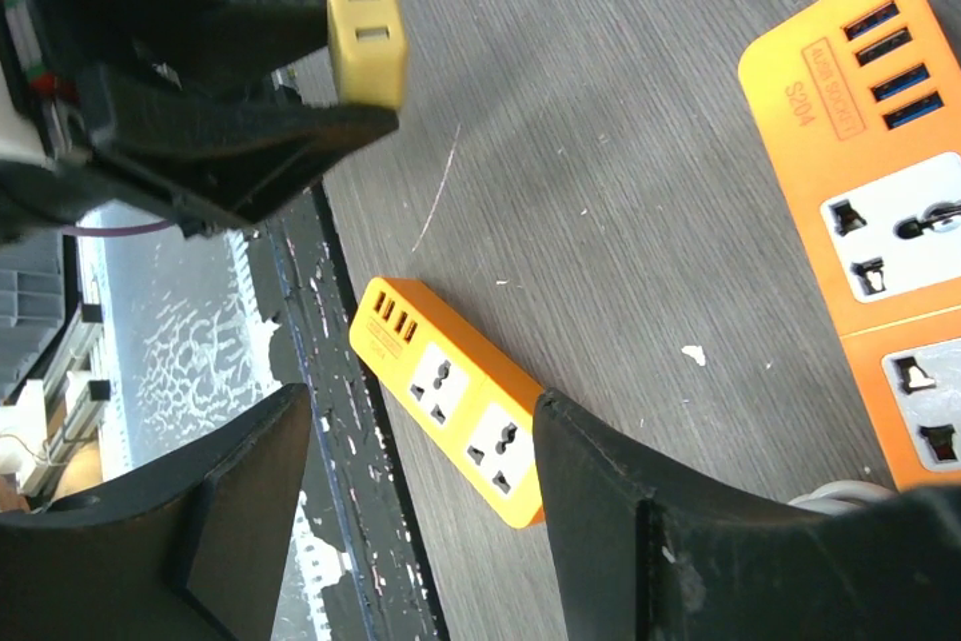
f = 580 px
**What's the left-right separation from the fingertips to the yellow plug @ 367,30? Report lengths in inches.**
0.8 inches to the left

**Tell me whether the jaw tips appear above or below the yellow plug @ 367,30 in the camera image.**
below

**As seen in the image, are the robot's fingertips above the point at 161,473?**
yes

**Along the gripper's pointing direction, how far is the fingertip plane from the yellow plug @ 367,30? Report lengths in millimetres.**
139 millimetres

